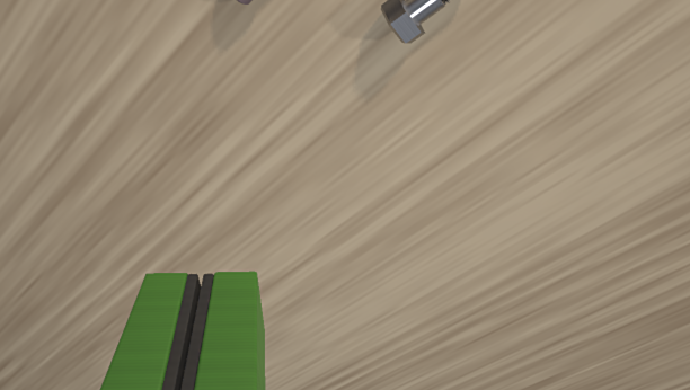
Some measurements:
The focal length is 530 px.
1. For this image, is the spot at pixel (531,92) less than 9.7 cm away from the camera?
No.
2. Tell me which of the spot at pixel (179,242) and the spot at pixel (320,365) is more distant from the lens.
The spot at pixel (320,365).
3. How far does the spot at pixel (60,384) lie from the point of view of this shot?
34.9 cm.
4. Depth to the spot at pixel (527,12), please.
19.3 cm.
